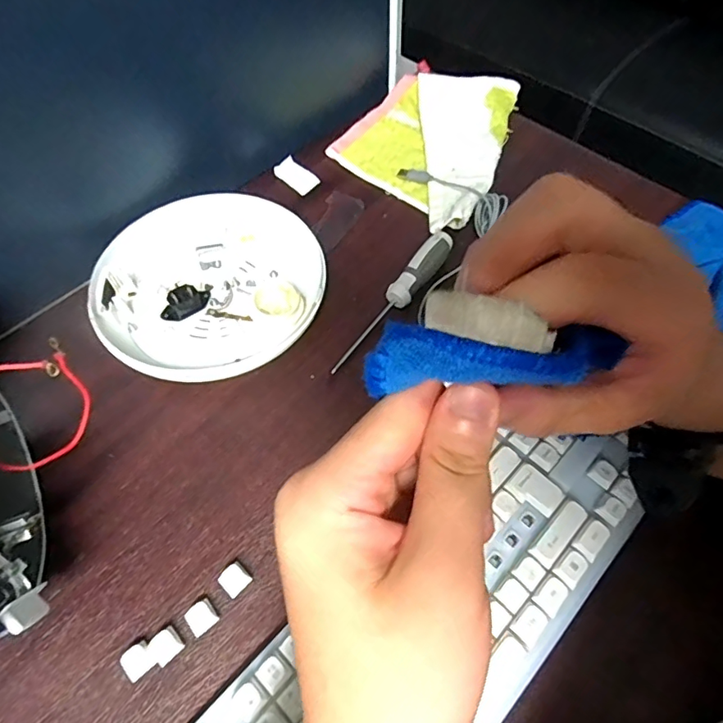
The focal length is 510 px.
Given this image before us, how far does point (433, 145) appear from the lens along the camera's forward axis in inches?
23.26

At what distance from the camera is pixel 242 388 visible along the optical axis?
43.6 centimetres

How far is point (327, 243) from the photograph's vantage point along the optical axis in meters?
0.524

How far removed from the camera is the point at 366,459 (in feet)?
0.465

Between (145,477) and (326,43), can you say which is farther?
(326,43)

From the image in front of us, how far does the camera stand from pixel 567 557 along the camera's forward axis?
1.124 feet

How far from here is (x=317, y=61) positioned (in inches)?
24.16

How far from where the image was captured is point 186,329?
458 millimetres

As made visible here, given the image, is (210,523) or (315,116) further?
(315,116)

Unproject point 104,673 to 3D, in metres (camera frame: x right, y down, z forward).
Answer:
(-0.166, 0.202, 0.332)

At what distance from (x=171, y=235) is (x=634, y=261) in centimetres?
45.5

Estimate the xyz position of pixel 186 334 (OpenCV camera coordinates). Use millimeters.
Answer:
(-156, -24, 456)

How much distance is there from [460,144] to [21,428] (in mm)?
519

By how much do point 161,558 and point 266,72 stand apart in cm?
54.6

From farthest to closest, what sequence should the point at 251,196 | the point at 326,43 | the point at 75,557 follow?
the point at 326,43, the point at 251,196, the point at 75,557

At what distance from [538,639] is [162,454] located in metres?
0.299

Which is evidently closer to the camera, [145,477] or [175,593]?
[175,593]

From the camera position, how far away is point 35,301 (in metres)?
0.543

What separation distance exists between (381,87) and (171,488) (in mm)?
533

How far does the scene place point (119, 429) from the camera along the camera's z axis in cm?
42.9

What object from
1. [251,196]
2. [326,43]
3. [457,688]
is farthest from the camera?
[326,43]

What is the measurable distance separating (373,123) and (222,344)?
1.127 ft

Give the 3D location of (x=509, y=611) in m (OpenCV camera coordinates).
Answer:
(0.095, 0.160, 0.329)
